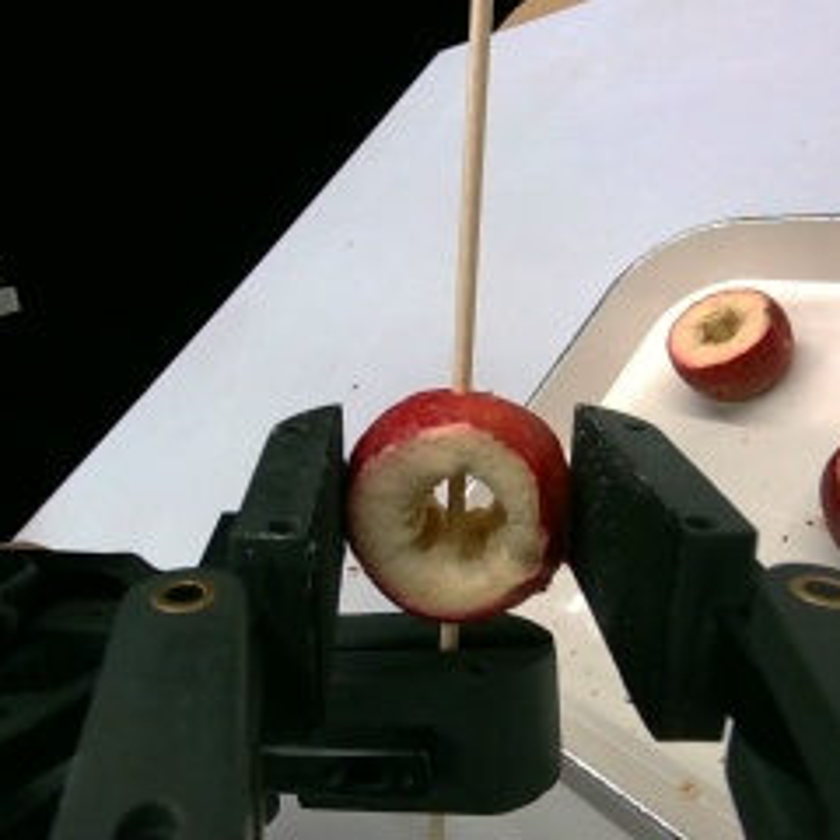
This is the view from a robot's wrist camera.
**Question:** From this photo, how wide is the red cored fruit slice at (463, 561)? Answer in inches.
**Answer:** 0.9 inches.

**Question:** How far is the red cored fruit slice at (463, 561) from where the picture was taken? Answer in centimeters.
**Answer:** 8.3 centimeters.

